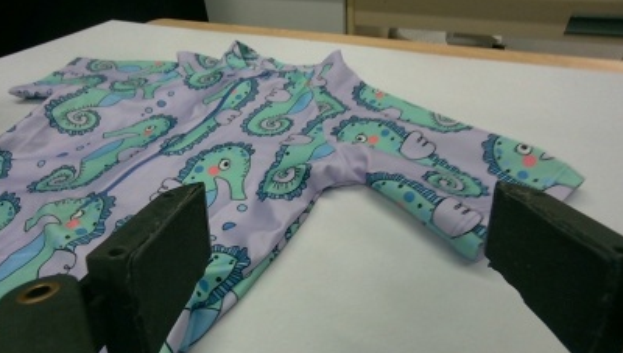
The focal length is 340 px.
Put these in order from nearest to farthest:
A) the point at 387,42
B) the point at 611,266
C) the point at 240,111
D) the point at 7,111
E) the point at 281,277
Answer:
the point at 611,266
the point at 281,277
the point at 240,111
the point at 7,111
the point at 387,42

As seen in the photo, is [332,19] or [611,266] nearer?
[611,266]

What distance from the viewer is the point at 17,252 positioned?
0.656ft

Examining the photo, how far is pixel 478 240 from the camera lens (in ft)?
0.532

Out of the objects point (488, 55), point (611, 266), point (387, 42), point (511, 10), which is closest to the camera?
point (611, 266)

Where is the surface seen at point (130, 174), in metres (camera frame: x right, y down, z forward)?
(-0.130, -0.001, 0.245)

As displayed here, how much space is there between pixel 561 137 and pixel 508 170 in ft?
0.224

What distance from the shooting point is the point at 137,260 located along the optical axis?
6.5cm

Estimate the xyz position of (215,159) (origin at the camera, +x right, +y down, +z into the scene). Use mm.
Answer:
(-71, -13, 252)

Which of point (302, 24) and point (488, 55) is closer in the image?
point (488, 55)

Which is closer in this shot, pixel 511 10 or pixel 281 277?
pixel 281 277

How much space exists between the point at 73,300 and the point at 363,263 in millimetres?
139

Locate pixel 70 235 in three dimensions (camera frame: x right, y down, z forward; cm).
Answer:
(-14.5, 3.6, 20.6)

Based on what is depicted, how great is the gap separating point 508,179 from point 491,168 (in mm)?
13

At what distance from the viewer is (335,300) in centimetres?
16.1

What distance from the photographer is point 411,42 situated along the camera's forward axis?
0.478m

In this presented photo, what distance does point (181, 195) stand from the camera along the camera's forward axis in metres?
0.088

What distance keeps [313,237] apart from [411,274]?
57 mm

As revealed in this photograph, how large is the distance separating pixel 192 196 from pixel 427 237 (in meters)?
0.139

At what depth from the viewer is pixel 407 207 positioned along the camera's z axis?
7.56 inches

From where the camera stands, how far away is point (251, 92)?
0.325m

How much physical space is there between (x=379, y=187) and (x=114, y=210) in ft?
0.557

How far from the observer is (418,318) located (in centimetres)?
15.1
